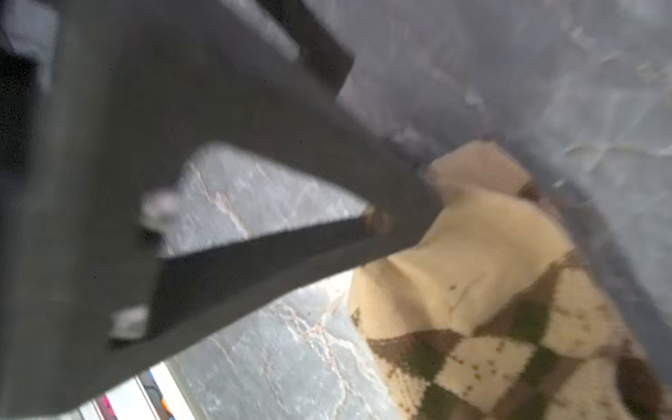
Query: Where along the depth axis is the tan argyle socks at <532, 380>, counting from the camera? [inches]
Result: 4.7
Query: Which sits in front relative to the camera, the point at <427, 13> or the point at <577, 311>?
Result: point at <577, 311>
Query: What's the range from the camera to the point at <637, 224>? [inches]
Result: 4.8
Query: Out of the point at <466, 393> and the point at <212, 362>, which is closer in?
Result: point at <466, 393>
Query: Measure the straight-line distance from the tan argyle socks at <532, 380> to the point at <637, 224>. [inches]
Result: 2.1
